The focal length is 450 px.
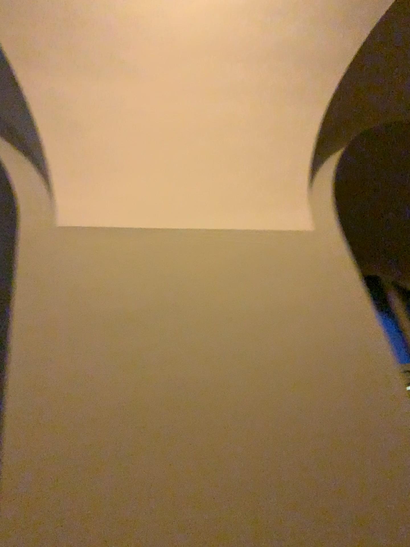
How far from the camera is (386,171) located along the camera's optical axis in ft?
11.9

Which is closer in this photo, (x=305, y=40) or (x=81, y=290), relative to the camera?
(x=81, y=290)

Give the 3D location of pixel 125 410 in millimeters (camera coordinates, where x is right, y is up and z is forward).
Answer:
(-276, -503, 1608)

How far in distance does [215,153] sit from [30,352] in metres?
1.38

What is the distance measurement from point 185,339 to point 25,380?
0.61 metres

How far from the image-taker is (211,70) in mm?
2432

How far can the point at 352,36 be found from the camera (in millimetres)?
2617

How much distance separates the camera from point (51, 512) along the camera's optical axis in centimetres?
137

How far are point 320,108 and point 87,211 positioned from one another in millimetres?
1476

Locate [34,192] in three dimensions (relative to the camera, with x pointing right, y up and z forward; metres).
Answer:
(-0.78, 0.35, 2.09)

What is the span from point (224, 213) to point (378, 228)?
2.25 metres

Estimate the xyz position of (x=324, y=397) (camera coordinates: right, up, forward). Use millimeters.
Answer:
(486, -521, 1830)

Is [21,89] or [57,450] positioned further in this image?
[21,89]

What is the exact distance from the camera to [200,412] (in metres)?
1.67

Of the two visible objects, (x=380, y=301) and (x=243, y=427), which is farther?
(x=380, y=301)

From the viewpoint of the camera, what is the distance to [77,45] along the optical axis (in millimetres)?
2221

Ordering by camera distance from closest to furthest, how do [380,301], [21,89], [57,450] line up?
1. [57,450]
2. [21,89]
3. [380,301]

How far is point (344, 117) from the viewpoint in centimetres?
303

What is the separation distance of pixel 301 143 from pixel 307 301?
994 mm

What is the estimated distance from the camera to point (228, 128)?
2465mm

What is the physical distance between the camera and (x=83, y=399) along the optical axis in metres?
1.59

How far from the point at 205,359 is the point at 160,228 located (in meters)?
0.68

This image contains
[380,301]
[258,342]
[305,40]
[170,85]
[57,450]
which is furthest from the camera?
[380,301]
